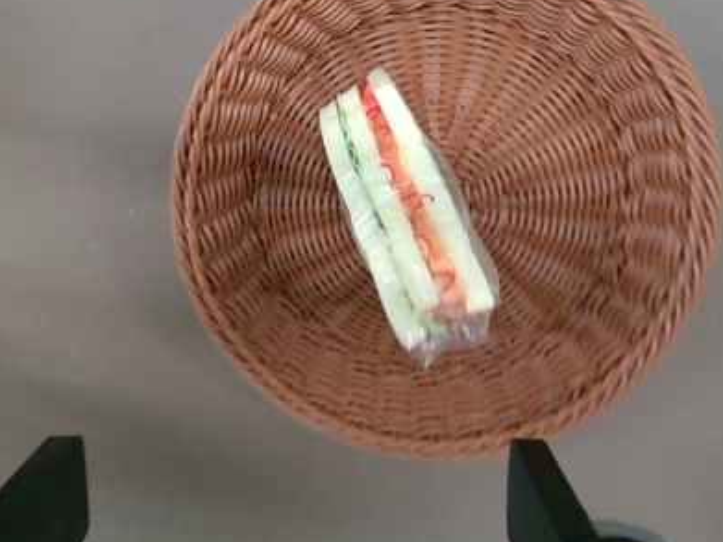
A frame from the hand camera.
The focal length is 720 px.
**Question:** Is the gap between the fingertips and the wicker basket at (550, 87) smaller than 0.73 meters?
**Answer:** yes

